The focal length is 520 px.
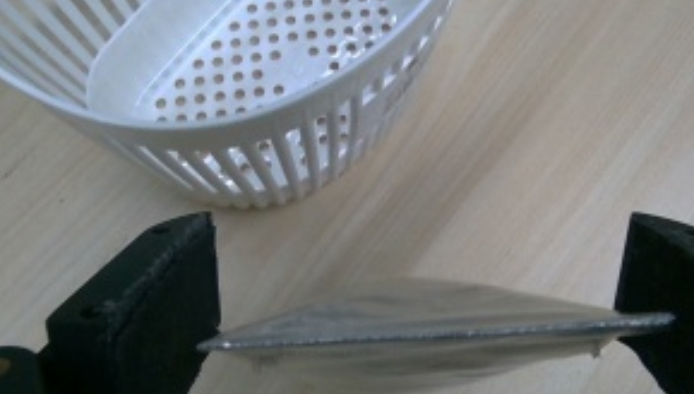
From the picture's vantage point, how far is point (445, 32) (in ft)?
0.790

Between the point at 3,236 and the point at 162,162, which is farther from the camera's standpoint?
the point at 3,236

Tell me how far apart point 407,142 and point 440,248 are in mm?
48

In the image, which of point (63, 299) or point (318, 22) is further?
point (318, 22)

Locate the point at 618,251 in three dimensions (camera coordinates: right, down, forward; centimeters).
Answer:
(11.5, 2.3, 21.4)

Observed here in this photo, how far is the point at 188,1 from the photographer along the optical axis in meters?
0.222

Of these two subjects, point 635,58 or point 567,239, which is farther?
point 635,58

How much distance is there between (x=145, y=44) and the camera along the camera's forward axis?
217 mm

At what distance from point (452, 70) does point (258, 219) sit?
4.30 inches

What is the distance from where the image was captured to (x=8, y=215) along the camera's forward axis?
0.219 metres

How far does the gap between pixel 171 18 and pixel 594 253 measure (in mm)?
202

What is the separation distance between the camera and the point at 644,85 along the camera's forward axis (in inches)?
9.20

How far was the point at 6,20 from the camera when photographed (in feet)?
0.510

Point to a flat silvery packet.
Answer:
(428, 325)

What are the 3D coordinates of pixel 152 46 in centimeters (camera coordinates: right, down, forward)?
(-8.0, -6.2, 22.0)

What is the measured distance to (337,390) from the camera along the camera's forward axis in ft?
0.654

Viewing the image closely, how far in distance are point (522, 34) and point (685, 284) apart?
18.7 centimetres

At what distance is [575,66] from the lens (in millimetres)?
236
